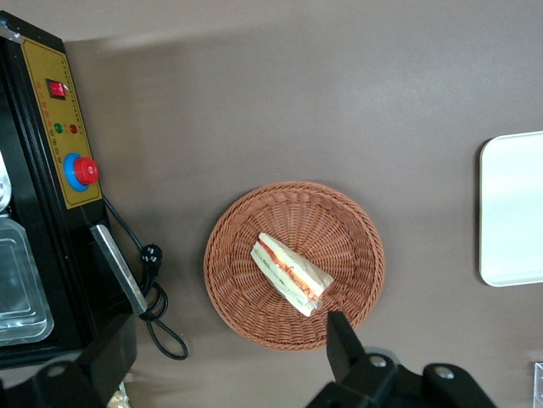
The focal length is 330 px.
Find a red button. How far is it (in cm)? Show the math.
Pixel: (86, 169)
Edges: (81, 158), (90, 183)
Apparent size = √((90 − 81)² + (183 − 158)²) = 27 px
Real size ≈ 4.0 cm
Distance = focal length × real size / apparent size = 330 × 4.0 / 27 = 48.9 cm
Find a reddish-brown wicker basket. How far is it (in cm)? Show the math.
Pixel: (317, 221)
Edges: (204, 266), (383, 266)
Apparent size = 383 − 204 = 179 px
Real size ≈ 29.0 cm
Distance = focal length × real size / apparent size = 330 × 29.0 / 179 = 53.5 cm
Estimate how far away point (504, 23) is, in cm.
50.9
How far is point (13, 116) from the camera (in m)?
0.41
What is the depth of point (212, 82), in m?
0.53
